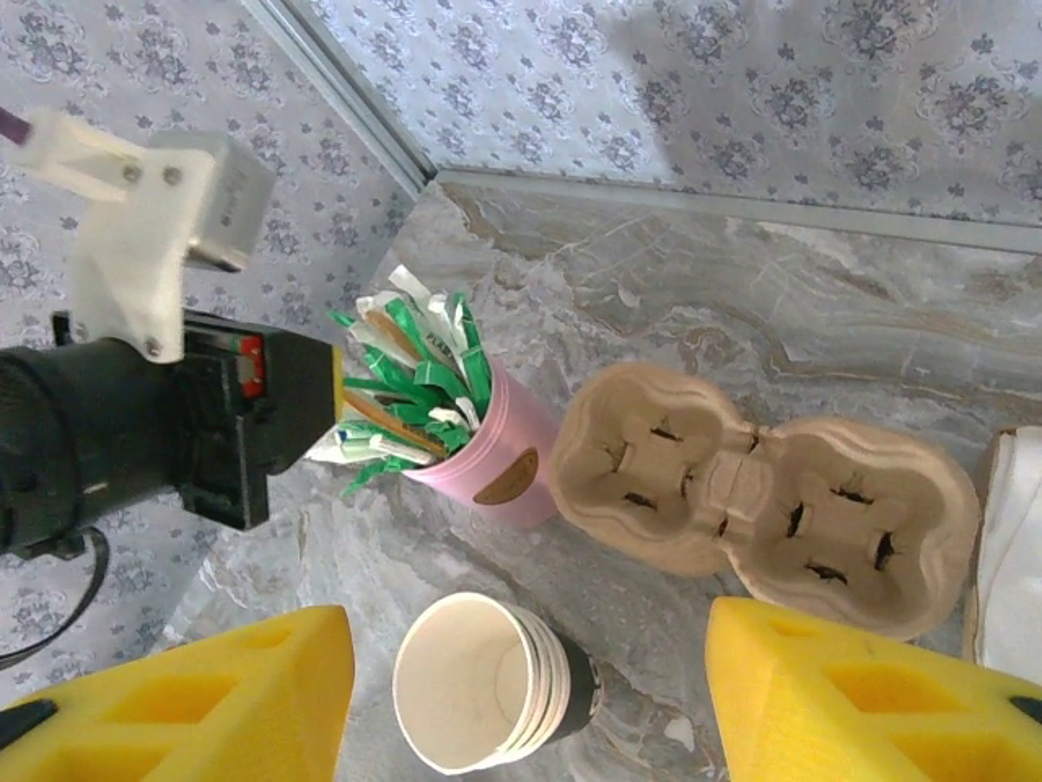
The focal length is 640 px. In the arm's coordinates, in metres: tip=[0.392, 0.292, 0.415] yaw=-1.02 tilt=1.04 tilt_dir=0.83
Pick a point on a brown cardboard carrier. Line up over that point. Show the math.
Brown cardboard carrier: pixel (844, 520)
Spot straight below the gripper: (798, 732)
Offset right in the picture ≈ 0.055 m
Offset up in the picture ≈ 0.099 m
Picture right, in the arm's axes = (cos(yaw), sin(yaw)) = (cos(-1.02), sin(-1.02)) = (0.523, -0.852)
Picture up, in the arm's axes = (-sin(yaw), cos(yaw)) = (0.852, 0.523)
Move = offset right × picture right + offset up × picture up = 0.055 × (0.523, -0.852) + 0.099 × (0.852, 0.523) = (0.113, 0.005) m
New position = tip + move = (0.392, 0.292) + (0.113, 0.005) = (0.505, 0.297) m
Distance to move = √(0.113² + 0.005²) = 0.113 m
Lined up before the move (within 0.02 m)? 0.113 ≥ 0.02, so no
